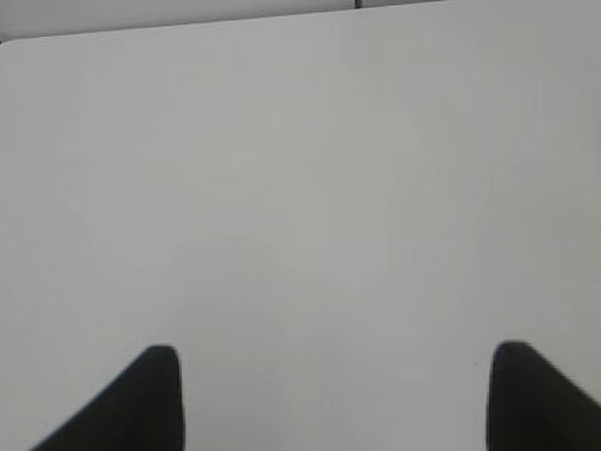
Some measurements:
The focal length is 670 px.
I want to know how far the point at <120, 148> is from the camera. (Unit: cm) No need to be exact. Leave out the unit. Answer: 58
Range to the point at <230, 81>? (Unit: cm) No need to be exact. Leave out the unit. Answer: 64
Pick the farther one: the point at <303, 387> or the point at <466, 219>. Answer: point at <466, 219>
